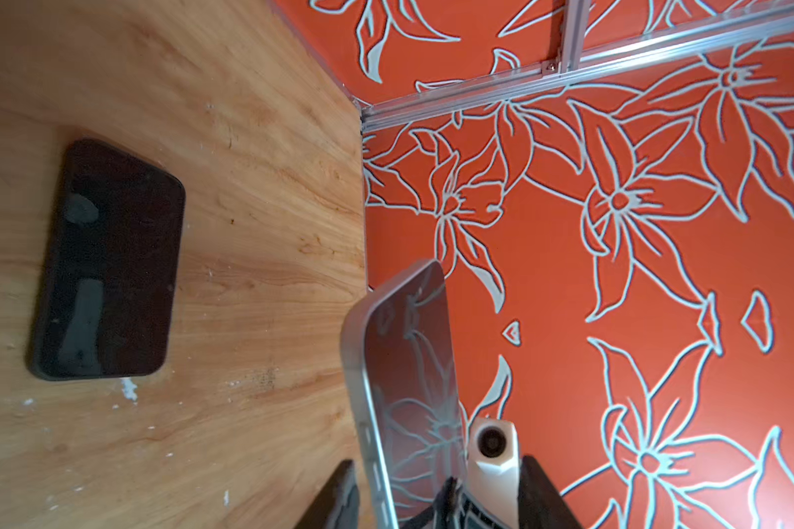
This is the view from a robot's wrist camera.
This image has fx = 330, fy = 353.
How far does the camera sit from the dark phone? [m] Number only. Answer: 0.228
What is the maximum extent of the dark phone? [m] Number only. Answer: 0.150
